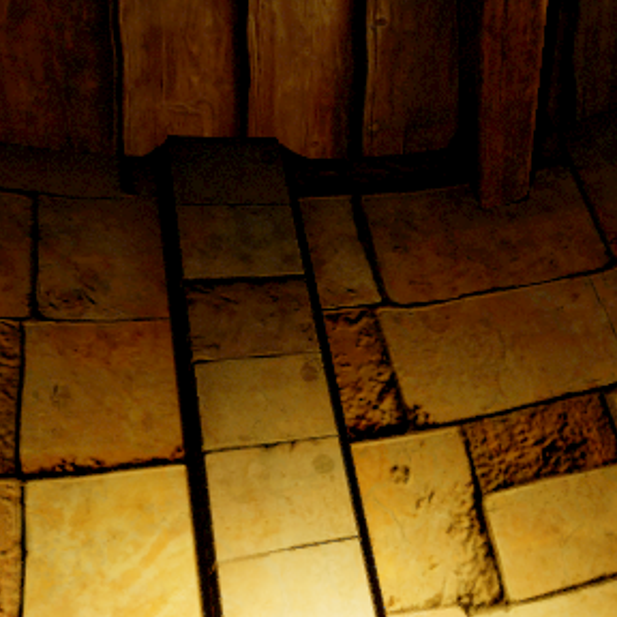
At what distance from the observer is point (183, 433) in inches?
101

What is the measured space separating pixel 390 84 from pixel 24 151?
1.53 meters

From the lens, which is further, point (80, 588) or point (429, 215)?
point (429, 215)

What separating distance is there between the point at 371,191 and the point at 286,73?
2.05 ft

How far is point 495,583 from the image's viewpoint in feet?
7.47

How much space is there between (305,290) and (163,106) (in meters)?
0.97

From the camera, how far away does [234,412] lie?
2504 millimetres

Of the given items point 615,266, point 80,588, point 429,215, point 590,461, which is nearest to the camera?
point 80,588

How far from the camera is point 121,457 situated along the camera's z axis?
2.49 metres

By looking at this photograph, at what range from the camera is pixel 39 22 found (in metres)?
2.81

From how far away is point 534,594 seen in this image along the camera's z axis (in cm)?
225

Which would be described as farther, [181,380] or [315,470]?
[181,380]

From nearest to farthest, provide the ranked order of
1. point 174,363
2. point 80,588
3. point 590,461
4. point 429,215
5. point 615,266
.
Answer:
point 80,588, point 590,461, point 174,363, point 615,266, point 429,215

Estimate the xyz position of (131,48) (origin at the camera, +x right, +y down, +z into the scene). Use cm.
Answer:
(-61, -94, 291)

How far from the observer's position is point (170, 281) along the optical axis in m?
2.90

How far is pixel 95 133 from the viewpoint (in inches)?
127

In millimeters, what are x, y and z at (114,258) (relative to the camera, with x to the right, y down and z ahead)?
(-724, -169, 2989)

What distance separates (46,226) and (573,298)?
7.11 feet

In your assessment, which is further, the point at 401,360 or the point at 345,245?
the point at 345,245

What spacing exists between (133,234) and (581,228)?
1.95 metres

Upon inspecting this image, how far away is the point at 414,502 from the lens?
246 cm

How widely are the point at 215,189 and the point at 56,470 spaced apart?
131 cm

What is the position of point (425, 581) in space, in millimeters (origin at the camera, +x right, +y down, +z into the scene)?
(414, 972, 2291)
